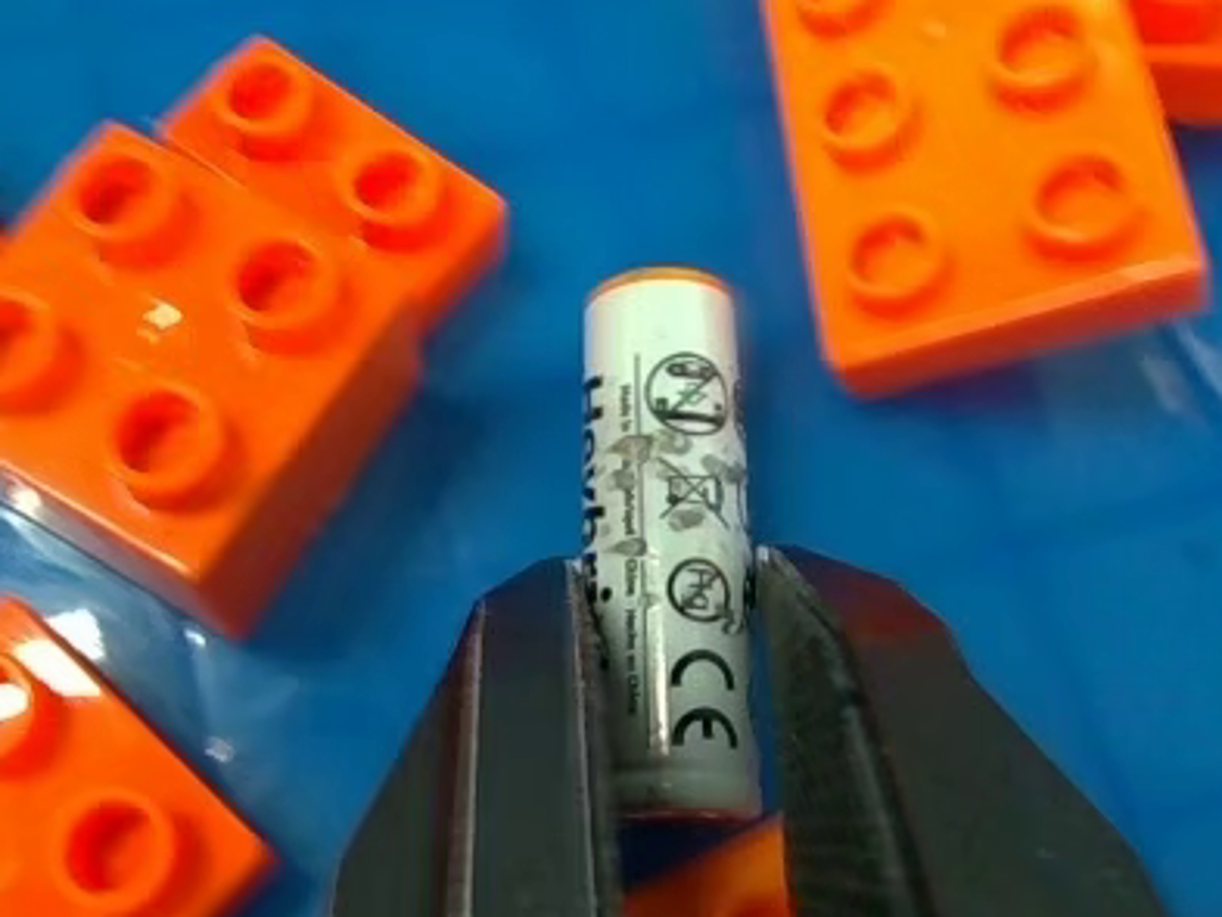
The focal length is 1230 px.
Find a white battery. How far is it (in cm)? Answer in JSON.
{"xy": [666, 542], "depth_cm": 10.0}
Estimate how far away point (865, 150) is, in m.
0.113
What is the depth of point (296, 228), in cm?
10.9
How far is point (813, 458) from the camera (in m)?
0.118
